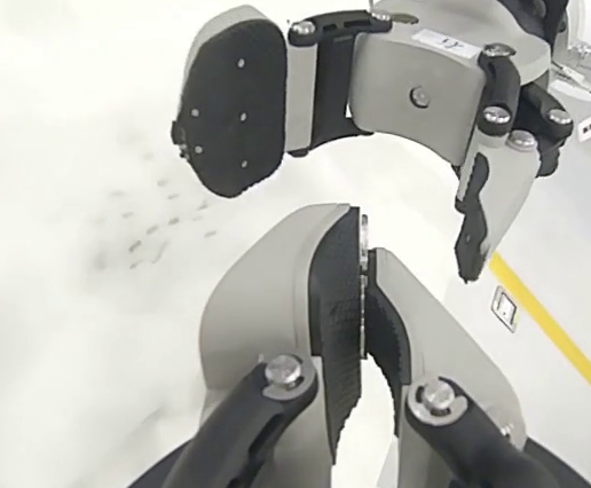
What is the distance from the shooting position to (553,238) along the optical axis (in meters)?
2.210

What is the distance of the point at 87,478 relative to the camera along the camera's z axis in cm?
25.1

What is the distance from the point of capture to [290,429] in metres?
0.081

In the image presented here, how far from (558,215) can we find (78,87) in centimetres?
237.9

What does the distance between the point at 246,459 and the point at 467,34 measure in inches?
6.87

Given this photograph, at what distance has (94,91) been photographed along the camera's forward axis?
32.9cm

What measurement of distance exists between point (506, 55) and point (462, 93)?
0.063 ft

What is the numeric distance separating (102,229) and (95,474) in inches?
4.72

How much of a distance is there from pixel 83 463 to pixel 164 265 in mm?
107

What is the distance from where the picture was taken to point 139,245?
0.307m

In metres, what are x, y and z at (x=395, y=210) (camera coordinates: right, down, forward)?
(0.086, -0.029, 0.467)

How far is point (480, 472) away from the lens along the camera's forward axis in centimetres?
8.1

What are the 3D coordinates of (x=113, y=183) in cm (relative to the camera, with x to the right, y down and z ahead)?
(-9.8, -3.3, 31.3)

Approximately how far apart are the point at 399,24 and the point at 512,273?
1875mm

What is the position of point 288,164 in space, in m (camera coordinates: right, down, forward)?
(-0.005, -0.058, 0.403)

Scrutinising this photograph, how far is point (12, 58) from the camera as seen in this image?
0.306 m

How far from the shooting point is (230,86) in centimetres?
17.5

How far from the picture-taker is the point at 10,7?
31.8 centimetres
